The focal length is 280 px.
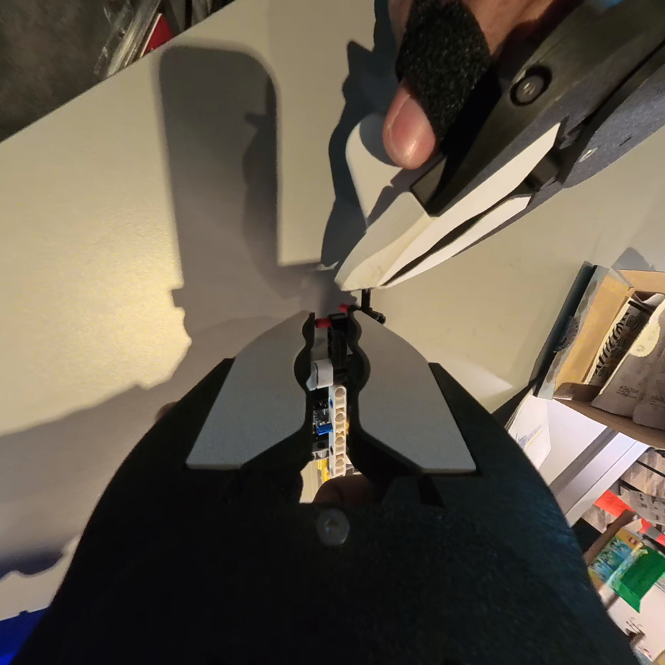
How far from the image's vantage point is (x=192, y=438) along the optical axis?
6.8 centimetres

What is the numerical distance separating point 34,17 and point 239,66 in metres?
0.088

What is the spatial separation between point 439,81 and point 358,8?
9.4 cm

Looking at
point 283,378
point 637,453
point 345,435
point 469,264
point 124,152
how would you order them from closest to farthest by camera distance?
point 283,378 → point 124,152 → point 345,435 → point 469,264 → point 637,453

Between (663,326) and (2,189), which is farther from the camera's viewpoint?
(663,326)

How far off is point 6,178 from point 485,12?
172 mm

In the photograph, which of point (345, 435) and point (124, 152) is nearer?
point (124, 152)

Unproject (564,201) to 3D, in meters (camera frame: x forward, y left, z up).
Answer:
(0.227, -0.189, 0.106)

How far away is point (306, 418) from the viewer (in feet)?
0.244

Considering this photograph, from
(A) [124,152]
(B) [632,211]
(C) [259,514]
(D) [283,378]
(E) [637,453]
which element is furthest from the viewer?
(E) [637,453]

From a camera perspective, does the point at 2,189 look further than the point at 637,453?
No

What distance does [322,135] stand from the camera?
0.473 ft

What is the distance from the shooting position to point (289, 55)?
0.128 meters

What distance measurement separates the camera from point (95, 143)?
11.3 centimetres

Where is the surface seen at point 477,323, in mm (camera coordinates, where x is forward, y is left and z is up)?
(234, -122, 7)

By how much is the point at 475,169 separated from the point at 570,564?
3.78 inches

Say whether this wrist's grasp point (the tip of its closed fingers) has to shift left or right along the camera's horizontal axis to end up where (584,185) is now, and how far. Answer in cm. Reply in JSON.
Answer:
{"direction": "right", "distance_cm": 20.8}

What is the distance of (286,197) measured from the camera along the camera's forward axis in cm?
14.7

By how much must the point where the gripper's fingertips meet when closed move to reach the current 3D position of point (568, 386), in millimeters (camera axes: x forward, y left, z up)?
(176, -271, -70)

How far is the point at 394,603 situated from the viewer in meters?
0.042

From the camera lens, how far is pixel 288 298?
165 mm

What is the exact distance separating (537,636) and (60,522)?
0.221m

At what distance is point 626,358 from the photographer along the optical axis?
310 millimetres

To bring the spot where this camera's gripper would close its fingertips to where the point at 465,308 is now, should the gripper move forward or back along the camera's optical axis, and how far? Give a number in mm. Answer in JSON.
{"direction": "forward", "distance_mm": 79}

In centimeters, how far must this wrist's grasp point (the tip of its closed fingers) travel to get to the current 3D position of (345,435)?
7.0

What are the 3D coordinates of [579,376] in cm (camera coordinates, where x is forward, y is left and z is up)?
(32.4, -28.7, -5.1)

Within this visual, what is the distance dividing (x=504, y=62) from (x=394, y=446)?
11.1 centimetres
